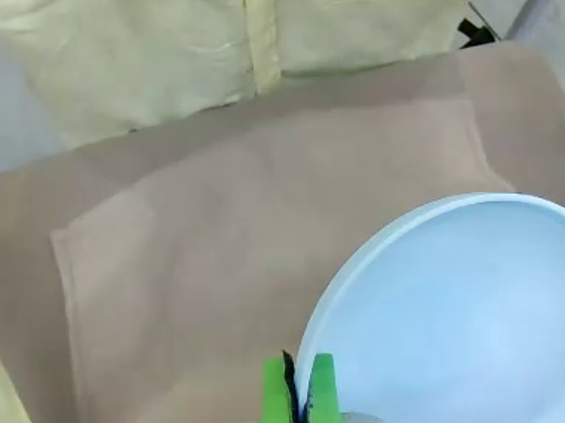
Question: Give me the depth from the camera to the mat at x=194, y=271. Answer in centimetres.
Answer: 40.2

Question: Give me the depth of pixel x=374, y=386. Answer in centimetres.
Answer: 14.6

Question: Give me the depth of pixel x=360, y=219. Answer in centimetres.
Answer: 40.2

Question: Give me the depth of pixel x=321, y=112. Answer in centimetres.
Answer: 43.7

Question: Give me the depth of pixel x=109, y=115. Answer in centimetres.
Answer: 41.0

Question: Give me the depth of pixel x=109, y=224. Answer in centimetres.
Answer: 42.7

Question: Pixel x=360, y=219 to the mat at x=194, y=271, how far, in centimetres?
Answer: 13.0

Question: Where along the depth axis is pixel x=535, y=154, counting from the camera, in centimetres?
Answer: 41.1

